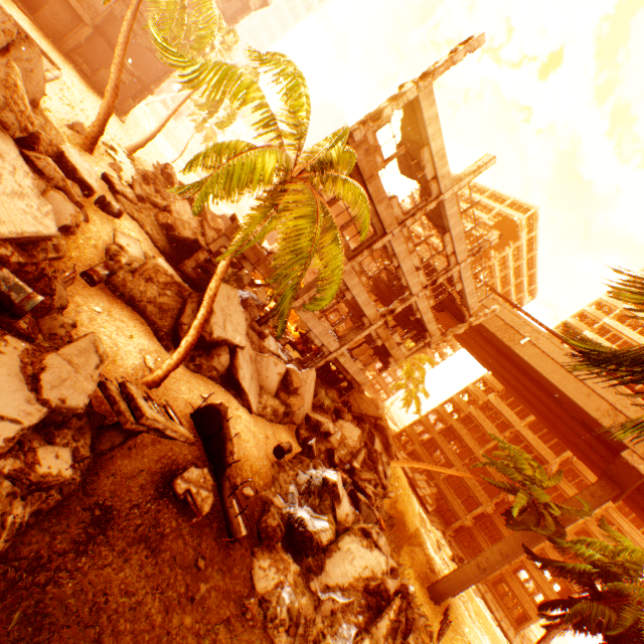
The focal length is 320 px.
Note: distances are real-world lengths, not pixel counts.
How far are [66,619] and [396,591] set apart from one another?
10.3 m

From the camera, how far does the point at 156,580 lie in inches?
243

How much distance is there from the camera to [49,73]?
54.5 feet

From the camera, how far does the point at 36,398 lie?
220 inches

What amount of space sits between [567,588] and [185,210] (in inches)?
2373

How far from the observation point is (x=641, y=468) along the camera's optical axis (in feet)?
68.8

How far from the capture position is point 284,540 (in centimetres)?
998

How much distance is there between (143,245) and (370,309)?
11898 mm

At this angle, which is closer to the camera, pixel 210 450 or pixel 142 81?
pixel 210 450

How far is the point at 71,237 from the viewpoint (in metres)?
10.3

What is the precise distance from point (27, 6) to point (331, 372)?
3388 cm

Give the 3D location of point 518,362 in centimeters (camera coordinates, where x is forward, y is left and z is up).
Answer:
(2941, -1797, -372)

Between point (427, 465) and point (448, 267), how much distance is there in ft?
47.7

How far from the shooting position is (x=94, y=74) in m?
24.9

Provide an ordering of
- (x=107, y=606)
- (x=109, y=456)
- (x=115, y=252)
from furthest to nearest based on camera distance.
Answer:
(x=115, y=252)
(x=109, y=456)
(x=107, y=606)

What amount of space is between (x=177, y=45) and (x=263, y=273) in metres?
12.6

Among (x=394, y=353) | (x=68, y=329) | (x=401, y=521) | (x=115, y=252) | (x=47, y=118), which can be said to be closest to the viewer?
(x=68, y=329)

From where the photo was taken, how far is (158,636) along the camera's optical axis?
5.64 meters

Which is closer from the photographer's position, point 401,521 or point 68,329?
point 68,329

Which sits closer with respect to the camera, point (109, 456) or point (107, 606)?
point (107, 606)

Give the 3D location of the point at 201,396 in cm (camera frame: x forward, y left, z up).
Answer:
(1054, 394, -245)

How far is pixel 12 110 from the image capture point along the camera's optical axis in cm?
819

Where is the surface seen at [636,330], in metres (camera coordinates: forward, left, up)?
(40.28, -39.34, -1.07)
